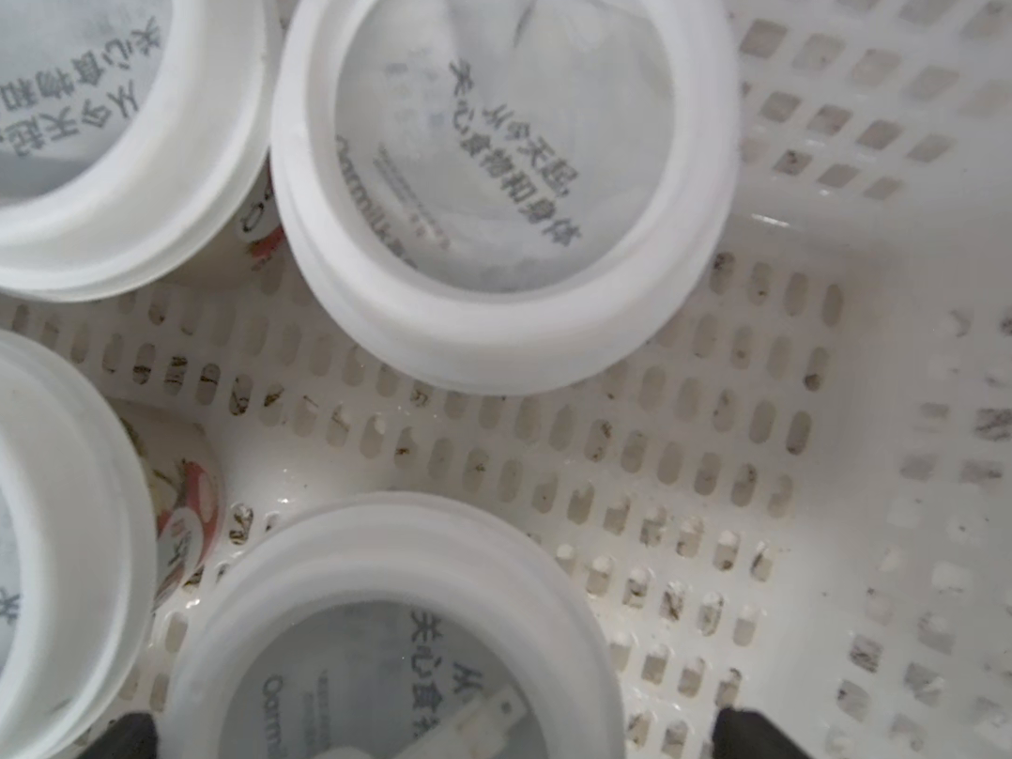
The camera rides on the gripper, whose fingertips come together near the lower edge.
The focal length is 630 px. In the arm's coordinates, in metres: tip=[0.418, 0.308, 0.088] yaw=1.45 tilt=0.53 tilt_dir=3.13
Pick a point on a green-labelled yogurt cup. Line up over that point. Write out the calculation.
Green-labelled yogurt cup: at (395, 717)
Going straight down, the gripper lands at: (426, 757)
Gap right in the image: about -0.004 m
Gap up in the image: about 0.007 m
Image right, in the arm's axes = (cos(yaw), sin(yaw)) = (cos(1.45), sin(1.45)) = (0.121, 0.993)
Image up, in the arm's axes = (-sin(yaw), cos(yaw)) = (-0.993, 0.121)
Move = gap right * image right + gap up * image up = -0.004 * (0.121, 0.993) + 0.007 * (-0.993, 0.121) = (-0.007, -0.003) m
Target = tip + move = (0.418, 0.308) + (-0.007, -0.003) = (0.411, 0.305) m
Distance to move = sqrt((-0.007)^2 + (-0.003)^2) = 0.008 m
Lined up before moving (within 0.02 m)? 0.008 < 0.02, so yes
